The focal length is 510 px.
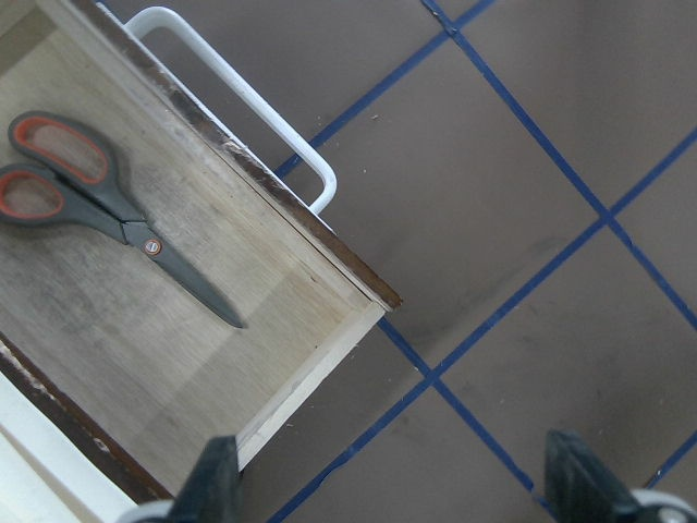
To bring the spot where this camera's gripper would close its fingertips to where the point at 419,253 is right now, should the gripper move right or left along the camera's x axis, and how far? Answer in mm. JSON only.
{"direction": "right", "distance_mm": 55}

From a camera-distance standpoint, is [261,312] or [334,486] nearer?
[261,312]

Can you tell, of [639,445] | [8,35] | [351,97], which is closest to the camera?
[8,35]

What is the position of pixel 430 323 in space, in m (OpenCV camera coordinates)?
(0.078, 0.057, 0.487)

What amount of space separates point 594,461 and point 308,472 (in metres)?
0.396

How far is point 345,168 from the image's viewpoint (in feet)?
1.566

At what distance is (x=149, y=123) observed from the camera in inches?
13.76

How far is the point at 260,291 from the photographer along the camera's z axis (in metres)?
0.352

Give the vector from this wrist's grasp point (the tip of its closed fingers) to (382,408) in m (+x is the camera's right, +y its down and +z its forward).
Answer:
(0.019, 0.081, 0.323)

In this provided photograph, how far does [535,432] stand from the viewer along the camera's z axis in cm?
49.8

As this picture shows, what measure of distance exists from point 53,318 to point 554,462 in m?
0.321

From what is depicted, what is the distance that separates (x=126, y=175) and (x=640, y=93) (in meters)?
0.482

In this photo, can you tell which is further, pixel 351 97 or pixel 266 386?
pixel 351 97

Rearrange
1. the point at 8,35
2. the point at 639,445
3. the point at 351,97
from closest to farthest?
1. the point at 8,35
2. the point at 351,97
3. the point at 639,445

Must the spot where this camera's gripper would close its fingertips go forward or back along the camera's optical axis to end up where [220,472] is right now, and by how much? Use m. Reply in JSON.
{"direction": "back", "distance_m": 0.034}

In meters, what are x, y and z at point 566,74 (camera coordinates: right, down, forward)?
(0.213, -0.185, 0.495)

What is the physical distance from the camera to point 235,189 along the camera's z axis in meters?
0.320

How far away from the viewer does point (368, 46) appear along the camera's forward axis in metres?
0.477

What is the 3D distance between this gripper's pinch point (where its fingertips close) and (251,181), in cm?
19.1

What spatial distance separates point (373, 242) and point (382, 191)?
50mm

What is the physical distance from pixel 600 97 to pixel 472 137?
0.137 metres

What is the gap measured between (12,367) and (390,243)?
318 mm

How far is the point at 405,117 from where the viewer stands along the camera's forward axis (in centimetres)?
48.1

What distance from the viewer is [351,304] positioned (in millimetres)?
334

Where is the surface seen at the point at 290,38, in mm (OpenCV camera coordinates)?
(-55, -209, 470)

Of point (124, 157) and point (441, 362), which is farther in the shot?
point (441, 362)

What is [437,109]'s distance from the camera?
48.4cm
